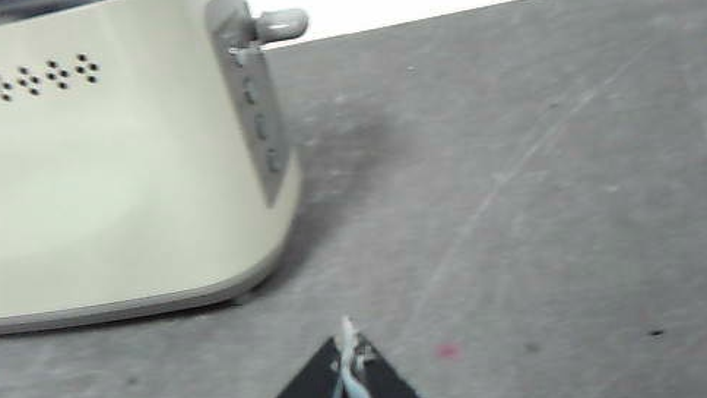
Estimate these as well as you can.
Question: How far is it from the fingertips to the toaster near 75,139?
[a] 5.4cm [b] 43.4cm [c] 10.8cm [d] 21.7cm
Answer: d

